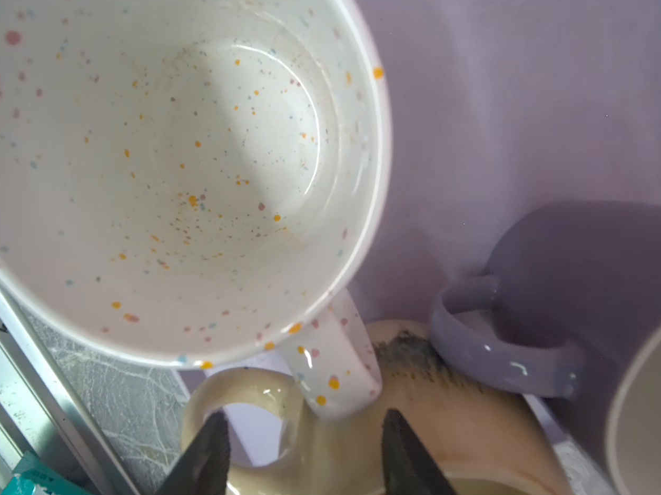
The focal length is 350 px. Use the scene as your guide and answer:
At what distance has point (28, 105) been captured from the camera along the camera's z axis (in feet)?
0.254

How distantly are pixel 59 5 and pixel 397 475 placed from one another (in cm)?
12.2

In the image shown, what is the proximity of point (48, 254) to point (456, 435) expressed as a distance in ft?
0.380

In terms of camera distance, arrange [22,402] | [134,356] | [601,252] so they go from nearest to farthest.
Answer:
[134,356]
[601,252]
[22,402]

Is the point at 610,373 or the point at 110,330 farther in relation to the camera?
the point at 610,373

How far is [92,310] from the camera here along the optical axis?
0.263ft

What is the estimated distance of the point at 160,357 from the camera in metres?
0.079

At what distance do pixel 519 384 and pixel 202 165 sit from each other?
5.31 inches

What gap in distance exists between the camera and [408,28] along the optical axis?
148mm

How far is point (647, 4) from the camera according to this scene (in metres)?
0.151

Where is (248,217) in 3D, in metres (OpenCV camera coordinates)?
(-0.037, -0.013, 0.155)

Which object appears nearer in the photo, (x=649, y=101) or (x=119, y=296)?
(x=119, y=296)

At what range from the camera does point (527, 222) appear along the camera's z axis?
0.170 metres

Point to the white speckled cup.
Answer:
(156,140)

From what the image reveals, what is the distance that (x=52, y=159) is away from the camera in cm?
8.6

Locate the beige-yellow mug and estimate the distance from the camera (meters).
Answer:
[478, 441], 0.105 meters

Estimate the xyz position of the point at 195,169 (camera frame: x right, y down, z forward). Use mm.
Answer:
(-58, -31, 146)

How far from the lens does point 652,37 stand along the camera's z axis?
0.155 metres

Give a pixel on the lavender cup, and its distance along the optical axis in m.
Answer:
(615, 260), 0.120 m

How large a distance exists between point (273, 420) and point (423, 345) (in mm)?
108
